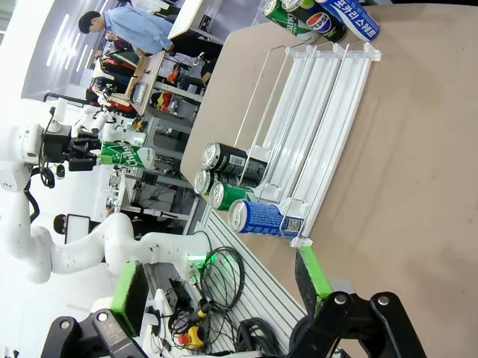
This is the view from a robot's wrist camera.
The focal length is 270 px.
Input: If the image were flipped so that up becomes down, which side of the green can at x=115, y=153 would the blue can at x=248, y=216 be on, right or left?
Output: right
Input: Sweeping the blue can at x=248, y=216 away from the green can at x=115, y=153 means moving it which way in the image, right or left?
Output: right
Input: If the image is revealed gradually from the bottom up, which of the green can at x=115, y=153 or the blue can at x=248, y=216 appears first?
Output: the blue can
